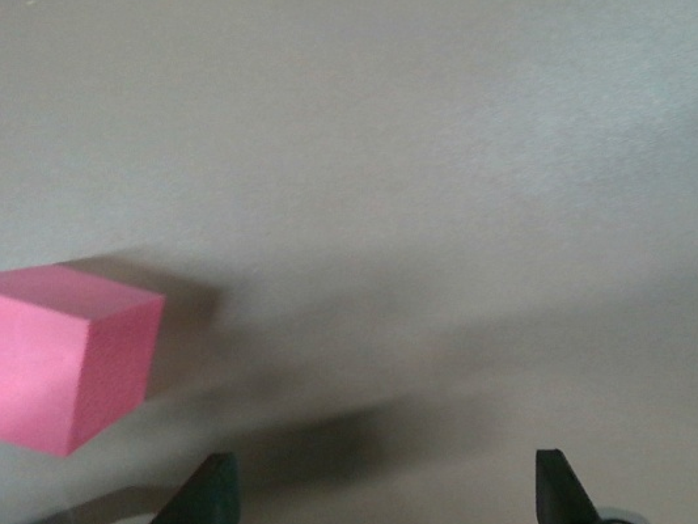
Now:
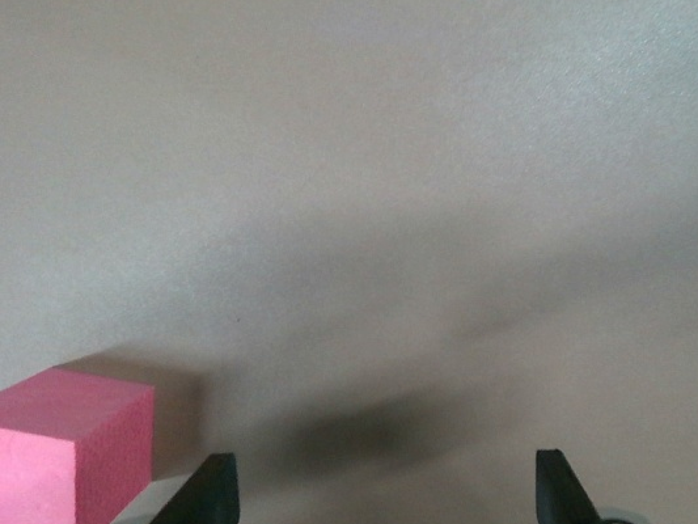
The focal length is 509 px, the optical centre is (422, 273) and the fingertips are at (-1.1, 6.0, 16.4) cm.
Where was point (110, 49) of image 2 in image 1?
out of view
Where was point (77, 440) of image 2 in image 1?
[91, 321]
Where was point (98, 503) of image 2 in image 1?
[96, 403]
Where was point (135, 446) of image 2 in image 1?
[137, 355]
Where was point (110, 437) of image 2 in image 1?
[118, 333]
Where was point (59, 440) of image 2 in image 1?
[72, 317]
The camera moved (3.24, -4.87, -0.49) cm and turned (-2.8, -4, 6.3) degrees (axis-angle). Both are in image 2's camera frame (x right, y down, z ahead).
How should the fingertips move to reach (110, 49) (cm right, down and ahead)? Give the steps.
Match in image 1: out of view, so can't triangulate
Depth by eye ≈ 23.8 cm
Right of the camera ≈ -14.8 cm
Down from the camera ≈ -10.6 cm
Offset = (right, down, depth) - fingertips = (-14.8, -10.6, 23.8) - (-1.1, 6.0, 16.4) = (-13.7, -16.6, 7.4) cm
Between the fingers? no
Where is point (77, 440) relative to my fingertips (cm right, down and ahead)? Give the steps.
Match in image 1: (91, 321)
Lens distortion: small
Corrected for the turn = (91, 321) rotated by (2.8, 4, -6.3) degrees = (146, 327)
Disparity in y = 327 - 440 = -113 px
Pixels from centre = 327 - 273 = 54 px
Depth = (focal length × move down - pixels from centre × move ahead) / disparity = (509 × (-4.87) - 54 × (-0.49)) / (-113) = (-2478.83 - (-26.46)) / (-113) = -2452.37 / (-113) = 21.7 cm
Right of the camera ≈ -14.9 cm
Down from the camera ≈ 7.3 cm
Offset = (right, down, depth) - fingertips = (-14.9, 7.3, 21.7) - (-1.1, 6.0, 16.4) = (-13.8, 1.3, 5.3) cm
Between the fingers? no
